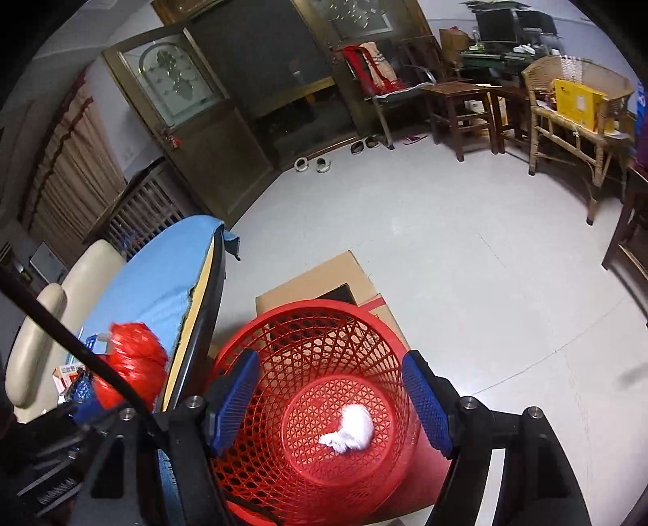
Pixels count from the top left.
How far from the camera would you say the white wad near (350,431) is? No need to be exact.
0.26 m.
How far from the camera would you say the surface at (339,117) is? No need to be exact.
2.21 m.
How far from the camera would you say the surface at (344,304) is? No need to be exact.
0.26 m.
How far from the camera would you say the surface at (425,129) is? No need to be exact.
1.82 m.
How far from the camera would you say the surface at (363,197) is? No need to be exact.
1.46 m.
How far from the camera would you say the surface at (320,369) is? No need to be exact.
0.34 m.
